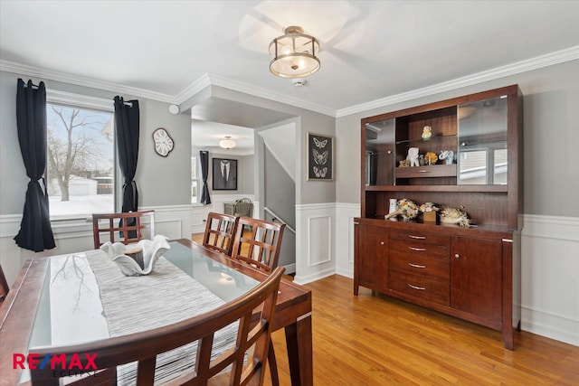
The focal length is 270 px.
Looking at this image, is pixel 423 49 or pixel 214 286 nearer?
pixel 214 286

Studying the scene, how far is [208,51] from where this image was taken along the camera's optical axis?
218cm

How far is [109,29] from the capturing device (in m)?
1.89

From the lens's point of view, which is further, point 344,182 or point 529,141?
point 344,182

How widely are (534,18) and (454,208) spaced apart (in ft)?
5.45

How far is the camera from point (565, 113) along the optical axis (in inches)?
88.4

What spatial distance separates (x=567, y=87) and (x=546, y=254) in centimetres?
139

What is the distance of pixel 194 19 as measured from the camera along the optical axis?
5.84 feet

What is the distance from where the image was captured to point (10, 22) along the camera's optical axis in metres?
1.80

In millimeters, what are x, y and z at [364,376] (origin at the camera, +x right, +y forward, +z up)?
(497, 1820, -1222)

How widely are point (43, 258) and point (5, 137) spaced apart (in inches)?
54.5

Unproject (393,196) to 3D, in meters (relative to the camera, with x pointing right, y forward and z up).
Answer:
(1.26, 3.30, -0.04)

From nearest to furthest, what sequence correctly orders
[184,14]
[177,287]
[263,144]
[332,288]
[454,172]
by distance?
[177,287], [184,14], [454,172], [332,288], [263,144]

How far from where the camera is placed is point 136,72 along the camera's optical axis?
2.60 m

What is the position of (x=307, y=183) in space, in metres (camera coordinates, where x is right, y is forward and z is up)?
(0.23, 3.60, 0.13)

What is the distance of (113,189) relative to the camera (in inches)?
120

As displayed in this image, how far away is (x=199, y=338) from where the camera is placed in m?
0.52

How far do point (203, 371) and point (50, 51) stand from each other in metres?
2.81

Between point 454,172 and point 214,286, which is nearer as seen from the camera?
point 214,286

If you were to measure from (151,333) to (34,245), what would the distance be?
278 centimetres

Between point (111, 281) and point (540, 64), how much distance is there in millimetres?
3545

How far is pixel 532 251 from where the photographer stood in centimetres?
239

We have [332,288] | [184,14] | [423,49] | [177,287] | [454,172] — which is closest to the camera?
[177,287]
